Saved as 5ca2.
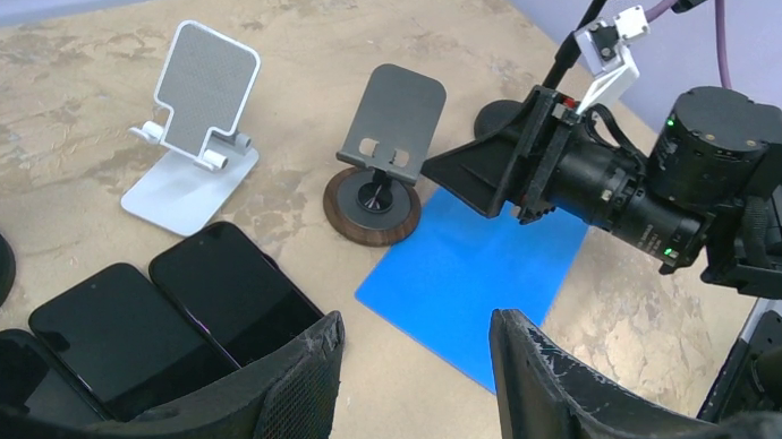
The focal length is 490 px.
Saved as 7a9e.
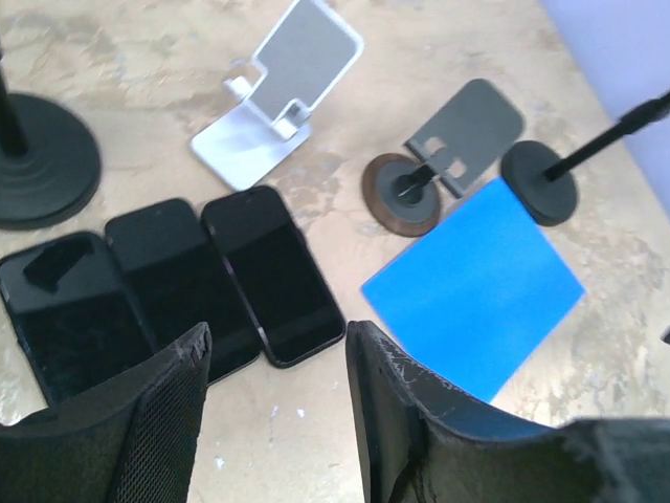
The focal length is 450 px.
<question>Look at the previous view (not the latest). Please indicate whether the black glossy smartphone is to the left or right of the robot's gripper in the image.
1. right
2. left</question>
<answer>2</answer>
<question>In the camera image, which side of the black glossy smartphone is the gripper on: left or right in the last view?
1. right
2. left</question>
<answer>1</answer>
